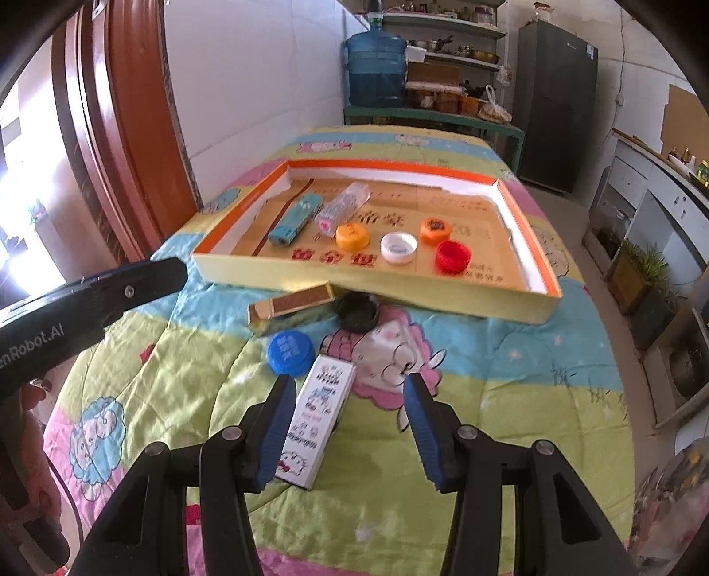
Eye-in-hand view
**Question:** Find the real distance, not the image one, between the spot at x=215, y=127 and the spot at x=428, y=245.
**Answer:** About 373mm.

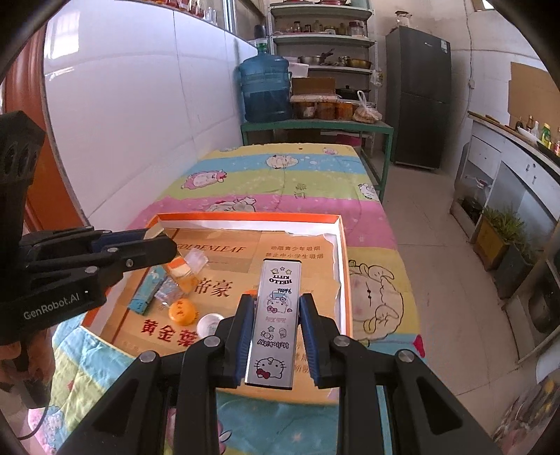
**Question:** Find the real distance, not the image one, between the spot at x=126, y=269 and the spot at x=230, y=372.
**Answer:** About 88mm.

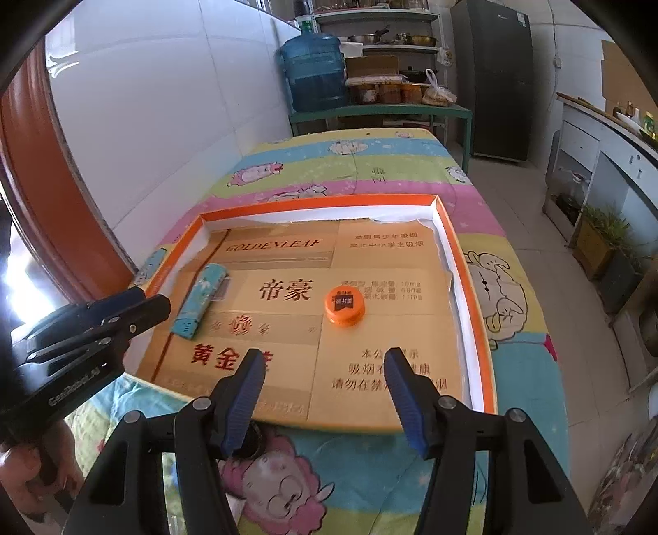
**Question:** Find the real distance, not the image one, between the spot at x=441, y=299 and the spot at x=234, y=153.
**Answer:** About 613mm.

